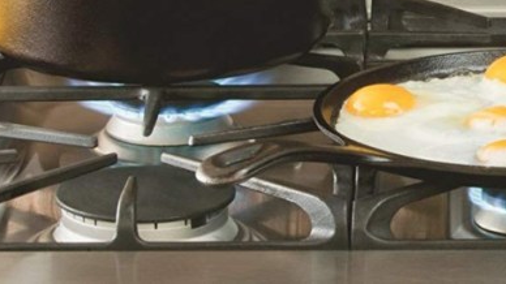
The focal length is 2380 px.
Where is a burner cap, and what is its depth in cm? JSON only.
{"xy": [150, 194], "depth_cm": 137.8}
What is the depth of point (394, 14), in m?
1.709
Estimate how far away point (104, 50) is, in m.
1.462
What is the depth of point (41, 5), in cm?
145.8
